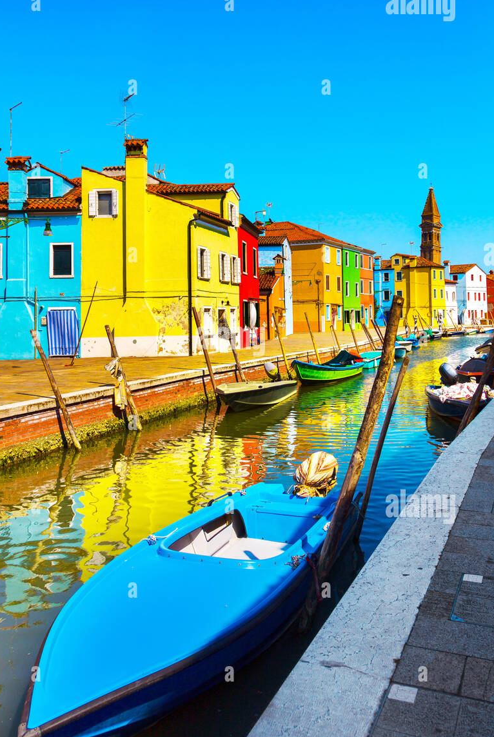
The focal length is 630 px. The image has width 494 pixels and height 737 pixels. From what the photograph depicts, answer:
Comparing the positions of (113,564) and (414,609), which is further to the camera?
(113,564)

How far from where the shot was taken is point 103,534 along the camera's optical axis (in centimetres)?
829

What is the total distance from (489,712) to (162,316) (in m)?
24.9

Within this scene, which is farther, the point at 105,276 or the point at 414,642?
the point at 105,276

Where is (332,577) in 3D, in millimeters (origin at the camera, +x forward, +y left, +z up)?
(6546, -885, -2166)

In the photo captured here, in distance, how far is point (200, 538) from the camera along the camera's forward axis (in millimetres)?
6195

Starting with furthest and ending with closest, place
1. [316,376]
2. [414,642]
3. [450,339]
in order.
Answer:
[450,339] > [316,376] > [414,642]

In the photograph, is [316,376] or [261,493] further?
[316,376]

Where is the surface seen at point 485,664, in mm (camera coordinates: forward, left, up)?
(2796, -1051, -1303)

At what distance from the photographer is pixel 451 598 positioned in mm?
3403

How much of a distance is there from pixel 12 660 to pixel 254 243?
3404 centimetres

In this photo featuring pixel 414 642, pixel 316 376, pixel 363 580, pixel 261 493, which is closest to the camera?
pixel 414 642

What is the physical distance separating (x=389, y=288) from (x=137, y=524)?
68413 millimetres

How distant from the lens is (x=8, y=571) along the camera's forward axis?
7022mm

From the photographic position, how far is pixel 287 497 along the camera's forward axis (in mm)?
7368

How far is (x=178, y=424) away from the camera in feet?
56.6

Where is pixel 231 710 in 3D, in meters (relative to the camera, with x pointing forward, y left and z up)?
(4.41, 0.11, -2.40)

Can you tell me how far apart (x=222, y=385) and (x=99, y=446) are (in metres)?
6.52

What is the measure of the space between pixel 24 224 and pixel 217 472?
18815 mm

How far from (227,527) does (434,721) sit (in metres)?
4.26

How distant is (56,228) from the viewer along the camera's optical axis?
87.1ft

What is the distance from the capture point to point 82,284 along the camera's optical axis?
26.6 metres

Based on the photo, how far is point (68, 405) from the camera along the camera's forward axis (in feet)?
44.9
